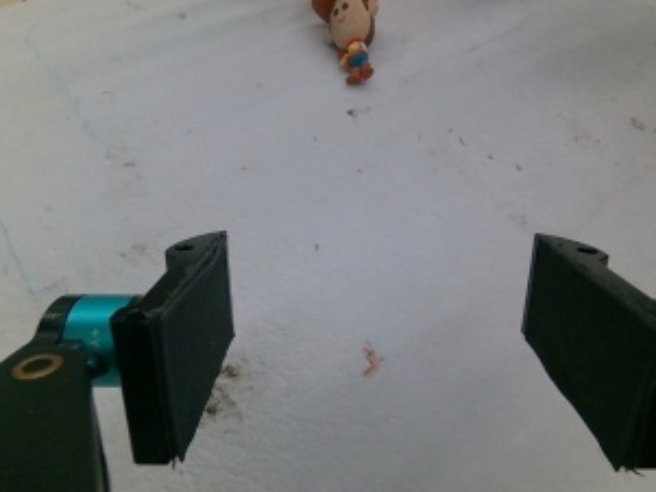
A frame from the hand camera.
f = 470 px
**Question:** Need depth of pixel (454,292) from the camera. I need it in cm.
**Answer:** roughly 18.3 cm

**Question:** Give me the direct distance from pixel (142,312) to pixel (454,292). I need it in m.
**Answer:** roughly 0.136 m

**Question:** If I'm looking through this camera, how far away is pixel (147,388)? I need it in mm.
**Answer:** roughly 72 mm

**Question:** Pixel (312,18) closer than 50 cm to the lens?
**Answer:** yep

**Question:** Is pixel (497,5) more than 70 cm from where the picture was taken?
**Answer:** nope

